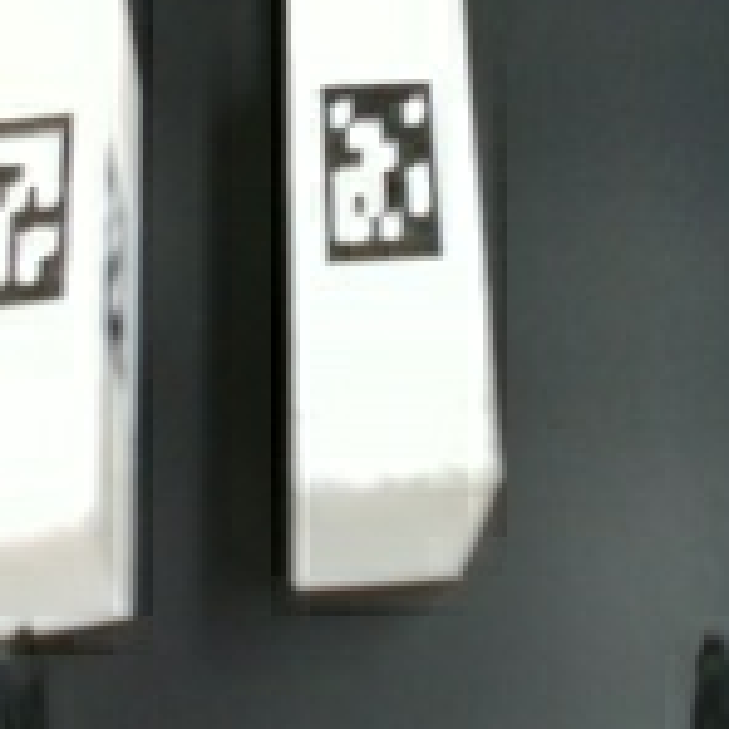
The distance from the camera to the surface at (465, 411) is 12 centimeters.
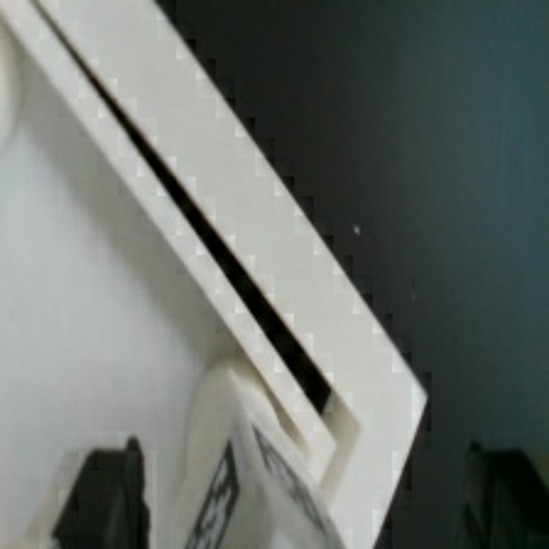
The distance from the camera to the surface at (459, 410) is 18 centimeters.
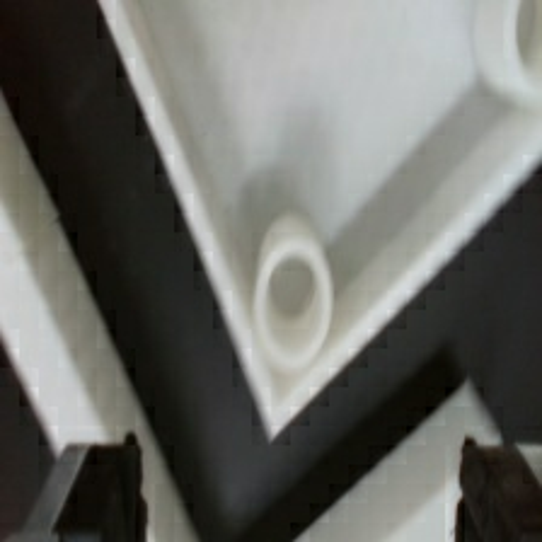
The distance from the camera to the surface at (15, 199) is 17 centimeters.
